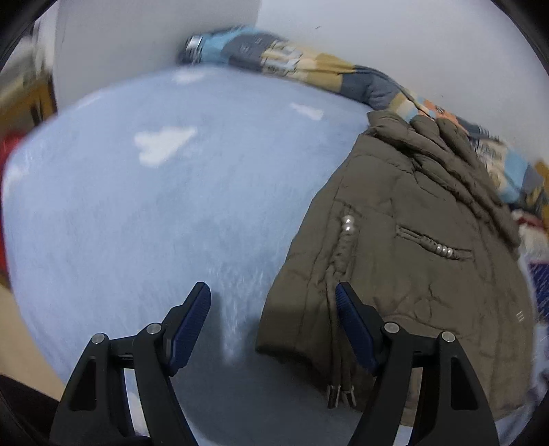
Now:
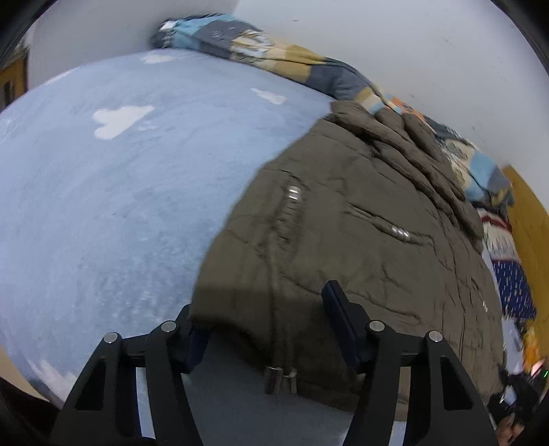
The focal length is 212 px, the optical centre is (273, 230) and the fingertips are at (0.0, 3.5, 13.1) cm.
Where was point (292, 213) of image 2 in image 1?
[347, 245]
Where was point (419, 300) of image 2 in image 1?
[460, 316]
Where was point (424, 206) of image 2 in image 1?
[465, 218]
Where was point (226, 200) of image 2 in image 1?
[284, 227]
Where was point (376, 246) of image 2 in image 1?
[423, 266]
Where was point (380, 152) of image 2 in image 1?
[421, 165]
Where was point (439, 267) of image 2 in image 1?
[479, 281]
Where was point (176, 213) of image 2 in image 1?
[237, 243]
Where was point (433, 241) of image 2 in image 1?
[474, 255]
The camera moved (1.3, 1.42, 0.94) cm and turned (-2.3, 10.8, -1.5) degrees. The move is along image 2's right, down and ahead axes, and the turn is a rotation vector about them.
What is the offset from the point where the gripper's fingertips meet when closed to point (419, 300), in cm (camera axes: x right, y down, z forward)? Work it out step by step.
Same point in image 1: (460, 316)
Lens distortion: too large to triangulate
Estimated depth ≈ 14.6 cm
Right of the camera ≈ 12.9 cm
Down from the camera ≈ 6.2 cm
Offset = (right, down, depth) − fingertips = (12.9, 6.2, 14.6) − (0.0, 3.5, 13.1) = (12.9, 2.7, 1.5) cm
Would the fingertips close on that exact spot? no
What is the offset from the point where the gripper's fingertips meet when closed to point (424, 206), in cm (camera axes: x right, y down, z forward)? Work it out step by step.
Same point in image 1: (465, 218)
Lens distortion: too large to triangulate
Estimated depth ≈ 25.6 cm
Right of the camera ≈ 22.7 cm
Down from the camera ≈ -3.5 cm
Offset = (right, down, depth) − fingertips = (22.7, -3.5, 25.6) − (0.0, 3.5, 13.1) = (22.7, -7.0, 12.5) cm
Would the fingertips close on that exact spot? no
